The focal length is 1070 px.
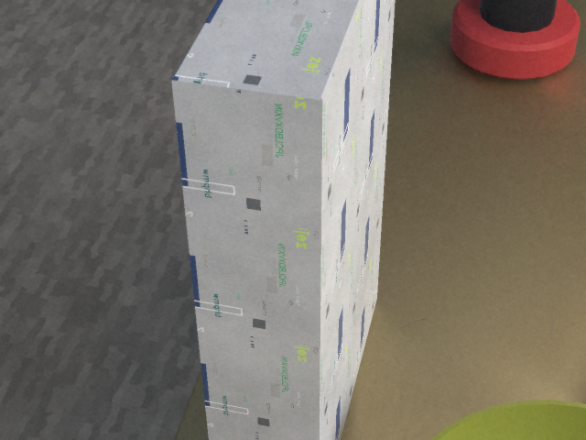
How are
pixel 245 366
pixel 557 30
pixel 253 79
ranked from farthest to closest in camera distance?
pixel 557 30, pixel 245 366, pixel 253 79

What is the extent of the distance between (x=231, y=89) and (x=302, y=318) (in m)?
0.125

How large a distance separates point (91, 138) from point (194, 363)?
71.9 cm

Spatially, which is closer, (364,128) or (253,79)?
(253,79)

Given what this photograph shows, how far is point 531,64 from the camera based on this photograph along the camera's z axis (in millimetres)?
907

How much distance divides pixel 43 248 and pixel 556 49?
56.66 inches

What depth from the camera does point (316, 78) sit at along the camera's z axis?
1.359 ft

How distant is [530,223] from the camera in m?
0.783

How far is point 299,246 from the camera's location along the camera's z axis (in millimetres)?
458

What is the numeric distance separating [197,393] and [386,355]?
124 mm

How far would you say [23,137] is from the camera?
2.407 meters

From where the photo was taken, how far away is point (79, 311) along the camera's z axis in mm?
2004

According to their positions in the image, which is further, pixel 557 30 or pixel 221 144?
pixel 557 30

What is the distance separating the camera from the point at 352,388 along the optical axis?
659 mm

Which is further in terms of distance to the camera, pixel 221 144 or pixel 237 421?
pixel 237 421

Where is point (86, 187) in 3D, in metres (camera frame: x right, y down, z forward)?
(-0.440, -0.069, 2.275)

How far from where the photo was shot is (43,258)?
2113 mm

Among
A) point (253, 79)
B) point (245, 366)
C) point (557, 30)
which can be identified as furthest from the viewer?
point (557, 30)

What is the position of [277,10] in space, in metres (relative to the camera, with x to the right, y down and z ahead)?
(-0.006, -0.089, 0.452)

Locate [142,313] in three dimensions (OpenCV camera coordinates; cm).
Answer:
(-28.2, 17.4, 199.9)

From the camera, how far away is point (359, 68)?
0.485 meters

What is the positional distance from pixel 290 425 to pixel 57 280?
1591 millimetres
